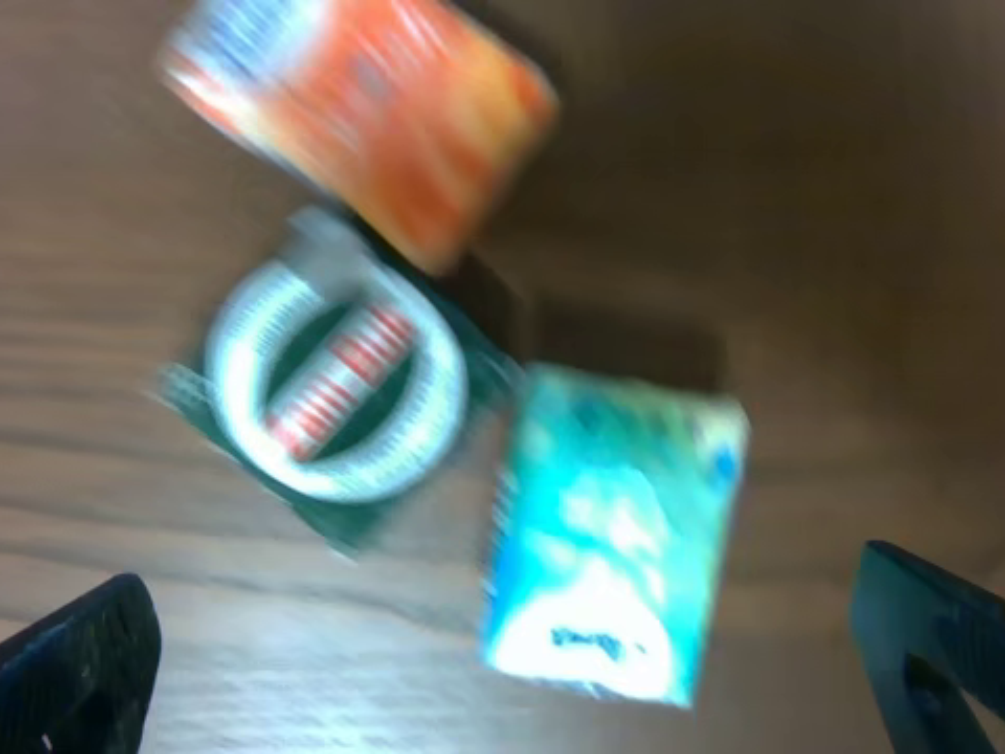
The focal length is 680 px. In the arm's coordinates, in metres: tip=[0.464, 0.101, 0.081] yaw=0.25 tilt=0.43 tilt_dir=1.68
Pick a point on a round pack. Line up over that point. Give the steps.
Round pack: pixel (336, 382)
Where the gripper would land: (465, 500)
Error right in the image: about -0.031 m
Error up in the image: about 0.033 m
Image right, in the arm's axes = (cos(yaw), sin(yaw)) = (cos(0.25), sin(0.25)) = (0.969, 0.247)
Image up, in the arm's axes = (-sin(yaw), cos(yaw)) = (-0.247, 0.969)
Move = error right * image right + error up * image up = -0.031 * (0.969, 0.247) + 0.033 * (-0.247, 0.969) = (-0.038, 0.024) m
Target = tip + move = (0.464, 0.101) + (-0.038, 0.024) = (0.426, 0.125) m
Distance to move = sqrt((-0.038)^2 + 0.024^2) = 0.045 m
Lined up before the move (within 0.02 m)? 0.045 >= 0.02, so no
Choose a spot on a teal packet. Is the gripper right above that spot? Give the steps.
Teal packet: pixel (608, 535)
Where the gripper would land: (465, 500)
Error right in the image: about 0.033 m
Error up in the image: about -0.003 m
Image right, in the arm's axes = (cos(yaw), sin(yaw)) = (cos(0.25), sin(0.25)) = (0.969, 0.247)
Image up, in the arm's axes = (-sin(yaw), cos(yaw)) = (-0.247, 0.969)
Move = error right * image right + error up * image up = 0.033 * (0.969, 0.247) + (-0.003) * (-0.247, 0.969) = (0.033, 0.005) m
Target = tip + move = (0.464, 0.101) + (0.033, 0.005) = (0.497, 0.106) m
Distance to move = sqrt(0.033^2 + 0.005^2) = 0.033 m
Lined up (within 0.02 m)? 0.033 >= 0.02, so no
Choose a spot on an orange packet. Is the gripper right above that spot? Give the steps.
Orange packet: pixel (371, 116)
Where the gripper would land: (465, 500)
Error right in the image: about -0.020 m
Error up in the image: about 0.086 m
Image right, in the arm's axes = (cos(yaw), sin(yaw)) = (cos(0.25), sin(0.25)) = (0.969, 0.247)
Image up, in the arm's axes = (-sin(yaw), cos(yaw)) = (-0.247, 0.969)
Move = error right * image right + error up * image up = -0.020 * (0.969, 0.247) + 0.086 * (-0.247, 0.969) = (-0.041, 0.078) m
Target = tip + move = (0.464, 0.101) + (-0.041, 0.078) = (0.423, 0.179) m
Distance to move = sqrt((-0.041)^2 + 0.078^2) = 0.088 m
Lined up (within 0.02 m)? 0.088 >= 0.02, so no
